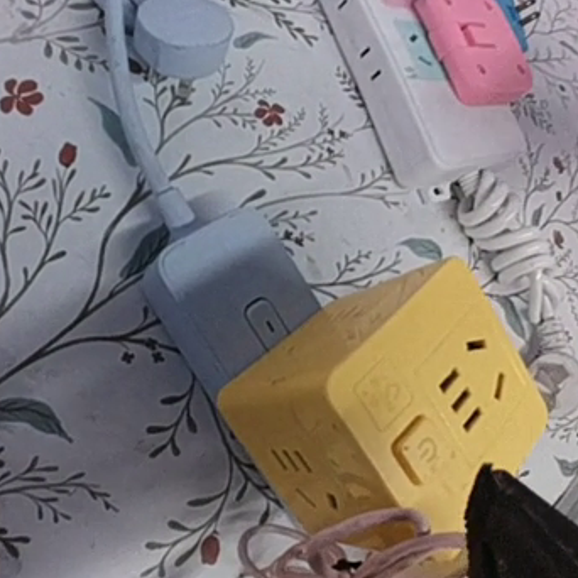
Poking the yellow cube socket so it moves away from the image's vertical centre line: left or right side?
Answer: Left.
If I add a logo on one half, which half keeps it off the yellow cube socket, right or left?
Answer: Left.
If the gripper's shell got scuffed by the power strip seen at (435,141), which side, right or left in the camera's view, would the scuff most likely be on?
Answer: Right.
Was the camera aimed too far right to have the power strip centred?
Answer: No.
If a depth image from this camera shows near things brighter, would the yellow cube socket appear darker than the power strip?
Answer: No.
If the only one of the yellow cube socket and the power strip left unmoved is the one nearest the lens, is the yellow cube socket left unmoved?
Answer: Yes.
